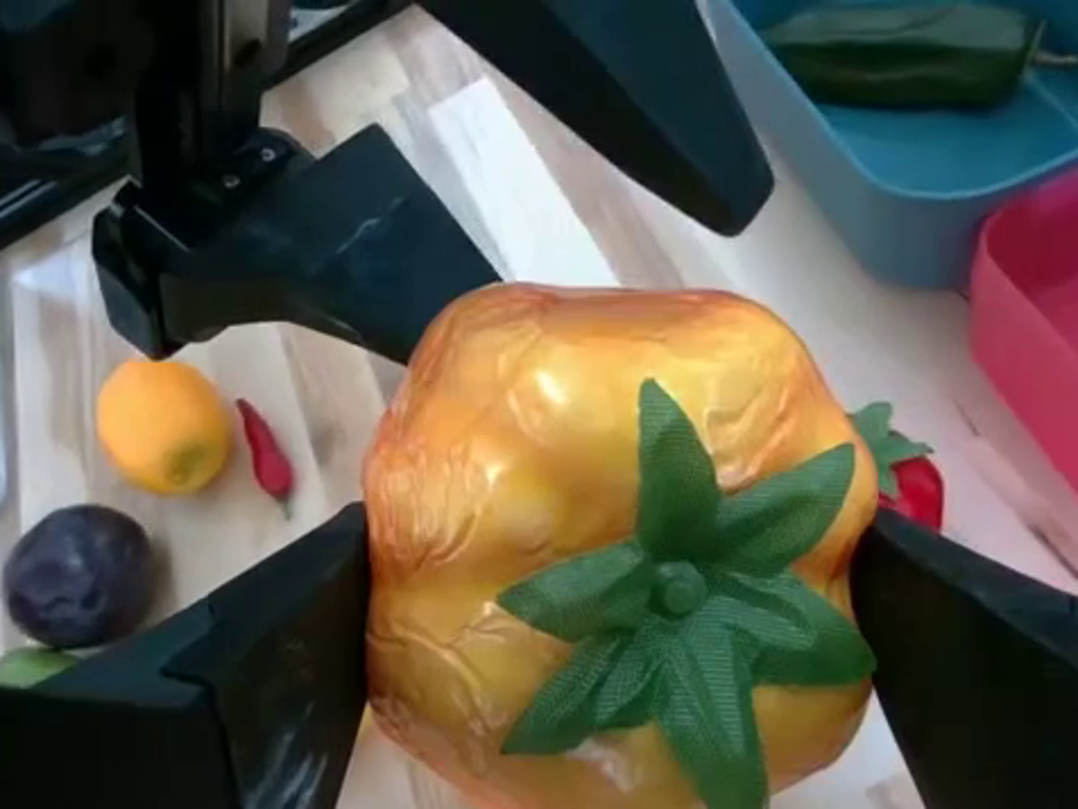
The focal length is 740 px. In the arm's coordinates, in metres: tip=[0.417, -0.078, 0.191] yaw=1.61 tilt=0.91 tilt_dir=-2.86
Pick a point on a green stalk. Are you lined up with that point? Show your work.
Green stalk: at (682, 576)
Where the gripper would land if it went straight down: (617, 537)
Error right in the image ≈ 0.012 m
Error up in the image ≈ -0.012 m
Image right, in the arm's axes = (cos(yaw), sin(yaw)) = (cos(1.61), sin(1.61)) = (-0.039, 0.999)
Image up, in the arm's axes = (-sin(yaw), cos(yaw)) = (-0.999, -0.039)
Move = error right * image right + error up * image up = 0.012 * (-0.039, 0.999) + (-0.012) * (-0.999, -0.039) = (0.012, 0.012) m
New position = tip + move = (0.417, -0.078) + (0.012, 0.012) = (0.429, -0.066) m
Distance to move = sqrt(0.012^2 + 0.012^2) = 0.017 m
Lined up (within 0.02 m)? 0.017 < 0.02, so yes
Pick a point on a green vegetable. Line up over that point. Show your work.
Green vegetable: at (907, 53)
Where the gripper would land if it went straight down: (617, 537)
Error right in the image ≈ 0.115 m
Error up in the image ≈ 0.267 m
Image right, in the arm's axes = (cos(yaw), sin(yaw)) = (cos(1.61), sin(1.61)) = (-0.039, 0.999)
Image up, in the arm's axes = (-sin(yaw), cos(yaw)) = (-0.999, -0.039)
Move = error right * image right + error up * image up = 0.115 * (-0.039, 0.999) + 0.267 * (-0.999, -0.039) = (-0.271, 0.104) m
New position = tip + move = (0.417, -0.078) + (-0.271, 0.104) = (0.146, 0.026) m
Distance to move = sqrt((-0.271)^2 + 0.104^2) = 0.290 m
Already lined up (within 0.02 m)? 0.290 >= 0.02, so no
